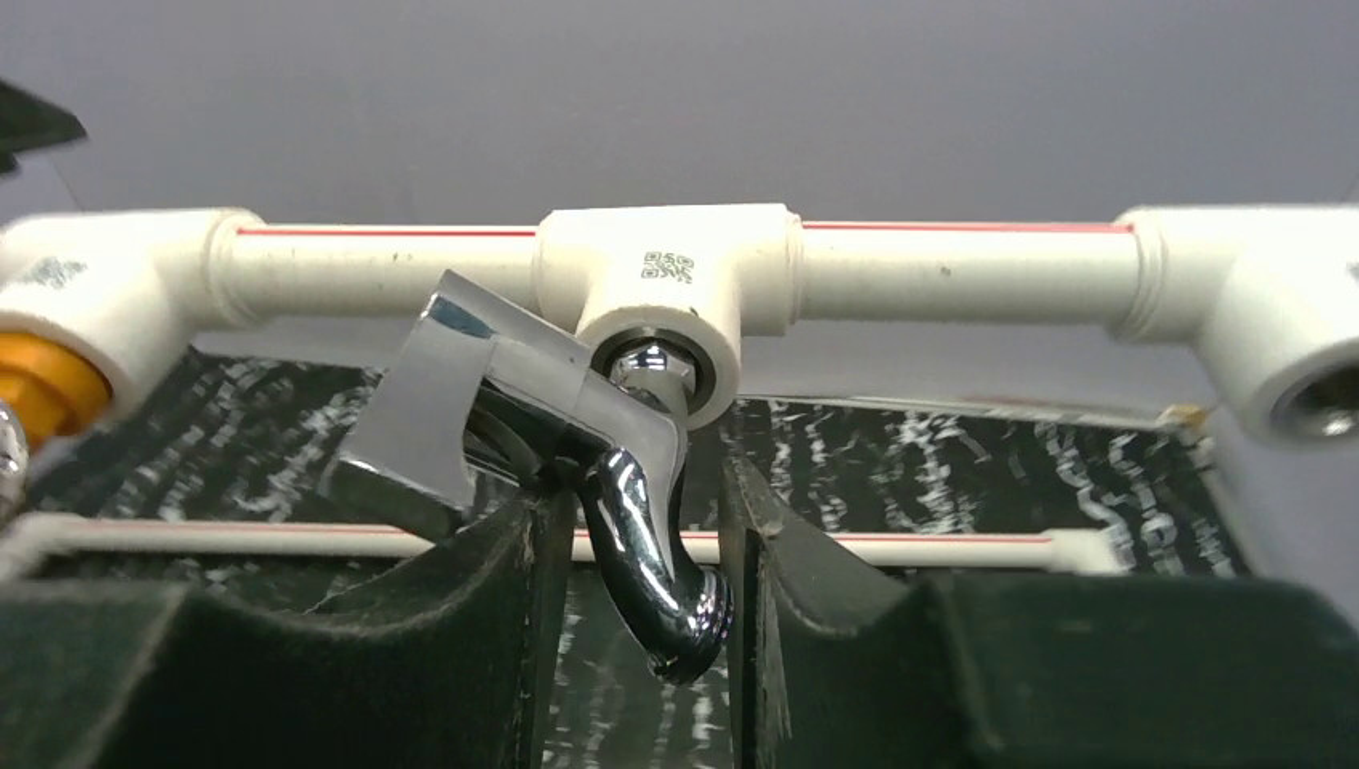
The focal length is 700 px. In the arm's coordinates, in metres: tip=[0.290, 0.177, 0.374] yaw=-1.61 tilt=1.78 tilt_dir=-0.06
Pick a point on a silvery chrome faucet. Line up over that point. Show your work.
Silvery chrome faucet: pixel (492, 401)
Where the gripper would land: (644, 473)
Error right in the image ≈ -0.020 m
Error up in the image ≈ -0.023 m (measured in the arm's xy plane; from this camera angle, the point appears above the landing spot)
Image right, in the arm's axes = (cos(yaw), sin(yaw)) = (cos(-1.61), sin(-1.61)) = (-0.039, -0.999)
Image up, in the arm's axes = (-sin(yaw), cos(yaw)) = (0.999, -0.039)
Move = error right × image right + error up × image up = -0.020 × (-0.039, -0.999) + (-0.023) × (0.999, -0.039) = (-0.022, 0.021) m
New position = tip + move = (0.290, 0.177) + (-0.022, 0.021) = (0.268, 0.198) m
Distance to move = √((-0.022)² + 0.021²) = 0.030 m
Lined up to begin with (within 0.02 m)? 0.030 ≥ 0.02, so no
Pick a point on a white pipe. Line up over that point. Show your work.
White pipe: pixel (960, 273)
Where the gripper would land: (644, 473)
Error right in the image ≈ 0.076 m
Error up in the image ≈ 0.038 m
Image right, in the arm's axes = (cos(yaw), sin(yaw)) = (cos(-1.61), sin(-1.61)) = (-0.039, -0.999)
Image up, in the arm's axes = (-sin(yaw), cos(yaw)) = (0.999, -0.039)
Move = error right × image right + error up × image up = 0.076 × (-0.039, -0.999) + 0.038 × (0.999, -0.039) = (0.035, -0.077) m
New position = tip + move = (0.290, 0.177) + (0.035, -0.077) = (0.325, 0.100) m
Distance to move = √(0.035² + (-0.077)²) = 0.085 m
Lined up to begin with (within 0.02 m)? 0.085 ≥ 0.02, so no
